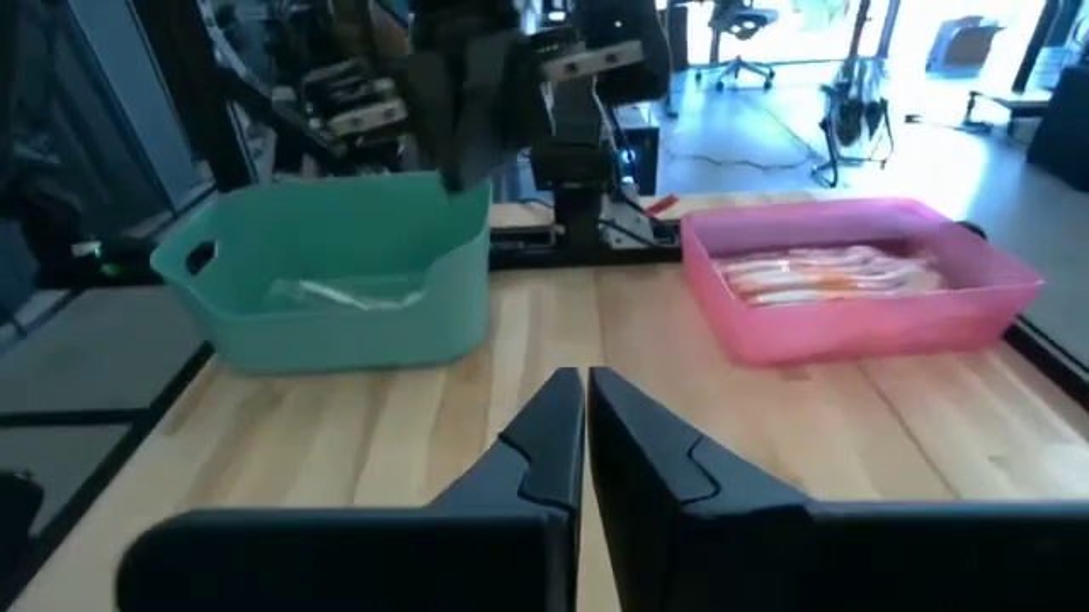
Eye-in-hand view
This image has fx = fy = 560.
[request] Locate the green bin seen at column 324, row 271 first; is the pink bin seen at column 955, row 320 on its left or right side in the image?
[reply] right
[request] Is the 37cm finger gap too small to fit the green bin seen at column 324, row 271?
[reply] no
